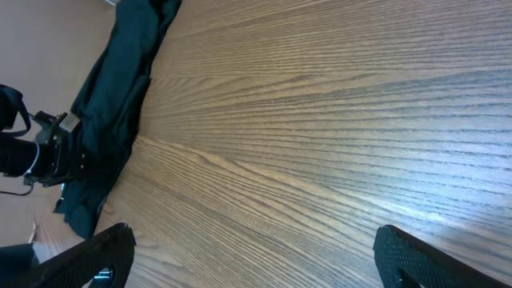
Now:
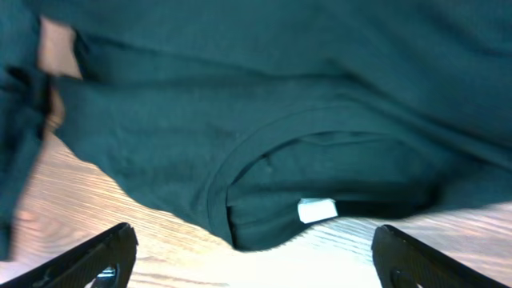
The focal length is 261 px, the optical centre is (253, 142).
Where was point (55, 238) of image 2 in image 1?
hidden
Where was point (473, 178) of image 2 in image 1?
hidden
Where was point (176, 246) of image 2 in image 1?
[204, 264]
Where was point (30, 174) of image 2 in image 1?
[119, 178]
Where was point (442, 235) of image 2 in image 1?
out of view
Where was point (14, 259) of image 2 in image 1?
hidden
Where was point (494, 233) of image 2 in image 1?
out of view
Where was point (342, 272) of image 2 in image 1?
out of view
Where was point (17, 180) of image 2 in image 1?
[109, 181]
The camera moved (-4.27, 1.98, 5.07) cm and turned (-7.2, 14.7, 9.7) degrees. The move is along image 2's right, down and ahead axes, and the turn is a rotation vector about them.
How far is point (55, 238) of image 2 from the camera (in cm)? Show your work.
In image 1: hidden, so can't triangulate
Estimated depth ~ 37.8 cm
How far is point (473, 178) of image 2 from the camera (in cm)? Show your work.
In image 1: hidden, so can't triangulate
Estimated depth ~ 17.5 cm
